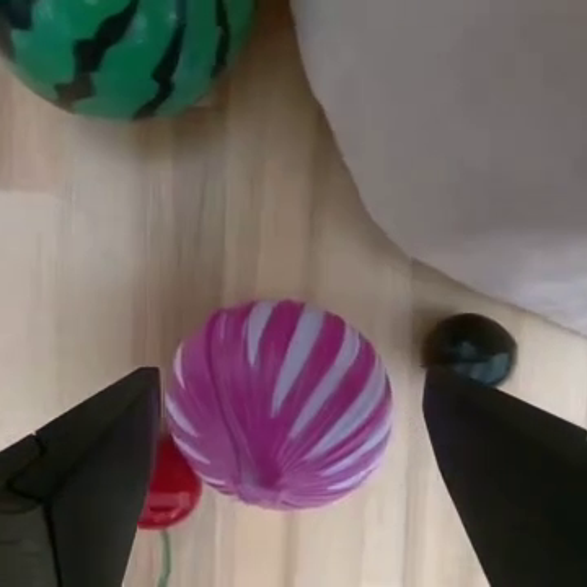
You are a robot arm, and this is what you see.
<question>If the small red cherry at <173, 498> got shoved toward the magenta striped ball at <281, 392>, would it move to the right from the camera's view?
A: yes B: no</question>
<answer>A</answer>
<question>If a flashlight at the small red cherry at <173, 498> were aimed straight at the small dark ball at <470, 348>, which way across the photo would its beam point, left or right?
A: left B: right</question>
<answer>B</answer>
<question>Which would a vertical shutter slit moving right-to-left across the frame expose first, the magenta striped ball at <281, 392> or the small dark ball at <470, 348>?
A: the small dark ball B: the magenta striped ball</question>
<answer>A</answer>
